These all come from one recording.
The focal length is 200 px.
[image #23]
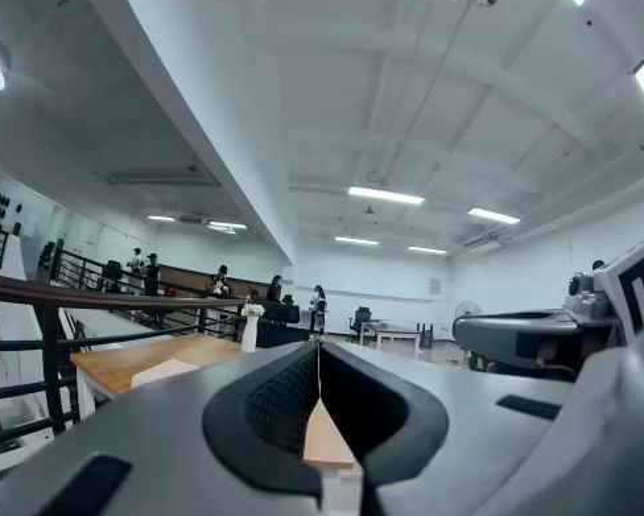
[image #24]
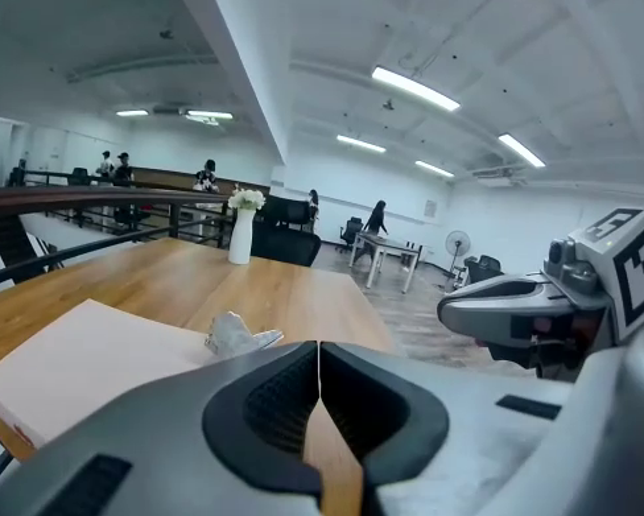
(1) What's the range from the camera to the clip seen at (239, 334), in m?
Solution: The clip seen at (239, 334) sits 0.28 m from the camera.
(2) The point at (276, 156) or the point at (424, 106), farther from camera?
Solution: Given the point at (276, 156) and the point at (424, 106), the farther one from the lens is the point at (276, 156).
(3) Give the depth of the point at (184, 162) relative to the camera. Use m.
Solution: The estimated depth of the point at (184, 162) from the camera is 4.75 m.
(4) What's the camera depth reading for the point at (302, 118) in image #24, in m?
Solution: The point at (302, 118) in image #24 sits 4.21 m from the camera.
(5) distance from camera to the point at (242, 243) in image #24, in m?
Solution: The camera sees the point at (242, 243) in image #24 at a depth of 0.82 m.
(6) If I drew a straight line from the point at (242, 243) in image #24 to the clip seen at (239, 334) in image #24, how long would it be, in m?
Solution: Measured in 3D, the distance from the point at (242, 243) in image #24 to the clip seen at (239, 334) in image #24 is 0.61 m.
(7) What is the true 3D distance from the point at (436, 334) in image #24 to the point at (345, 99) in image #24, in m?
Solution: The vector from the point at (436, 334) in image #24 to the point at (345, 99) in image #24 has a length of 4.52 m.
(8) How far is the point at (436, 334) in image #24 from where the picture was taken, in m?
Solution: Looking through the camera, the point at (436, 334) in image #24 is about 2.22 m away.
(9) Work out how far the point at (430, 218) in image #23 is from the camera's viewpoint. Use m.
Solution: The point at (430, 218) in image #23 appears at a camera distance of 4.89 m.
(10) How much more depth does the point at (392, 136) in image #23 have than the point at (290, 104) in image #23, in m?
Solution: Subtracting the depth of the point at (290, 104) in image #23 from that of the point at (392, 136) in image #23 gives 0.38 m.
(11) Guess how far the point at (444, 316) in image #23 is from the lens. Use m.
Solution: The z-distance from the camera to the point at (444, 316) in image #23 is 6.04 m.
